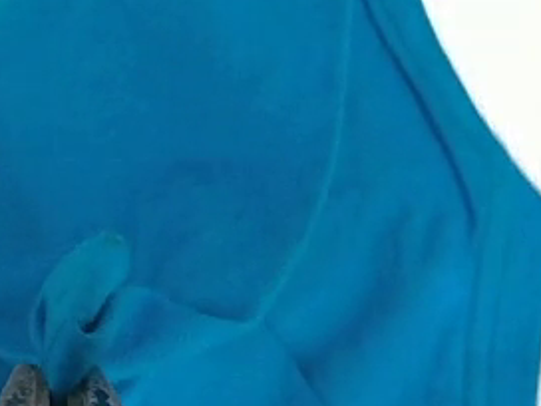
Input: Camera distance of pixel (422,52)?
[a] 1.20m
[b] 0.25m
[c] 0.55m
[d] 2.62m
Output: b
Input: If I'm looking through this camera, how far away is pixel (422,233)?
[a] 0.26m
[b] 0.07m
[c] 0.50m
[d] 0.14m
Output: a
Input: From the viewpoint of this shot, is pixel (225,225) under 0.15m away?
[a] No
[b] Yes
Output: a
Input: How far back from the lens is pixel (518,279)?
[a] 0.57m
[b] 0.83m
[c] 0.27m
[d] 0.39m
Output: c
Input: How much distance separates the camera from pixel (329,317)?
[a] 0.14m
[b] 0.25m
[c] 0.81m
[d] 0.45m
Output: b
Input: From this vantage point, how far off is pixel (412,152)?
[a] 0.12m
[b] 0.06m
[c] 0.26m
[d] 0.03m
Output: c
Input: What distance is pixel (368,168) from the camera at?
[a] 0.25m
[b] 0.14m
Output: a
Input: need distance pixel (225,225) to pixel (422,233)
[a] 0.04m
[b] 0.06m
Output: b
